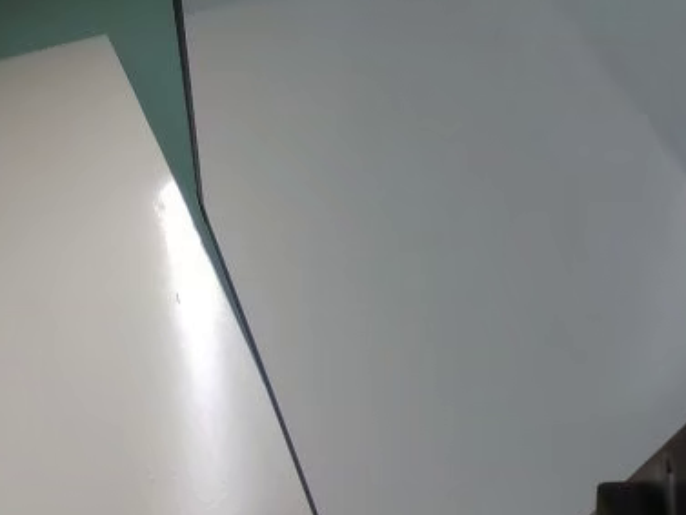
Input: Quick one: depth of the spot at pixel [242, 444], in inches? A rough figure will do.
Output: 58
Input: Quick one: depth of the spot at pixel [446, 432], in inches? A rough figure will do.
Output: 17
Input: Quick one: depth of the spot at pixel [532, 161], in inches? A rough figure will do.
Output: 11
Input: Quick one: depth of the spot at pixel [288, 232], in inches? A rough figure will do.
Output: 26
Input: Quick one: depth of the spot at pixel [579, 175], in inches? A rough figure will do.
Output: 10
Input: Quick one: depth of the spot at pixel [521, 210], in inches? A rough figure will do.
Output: 12
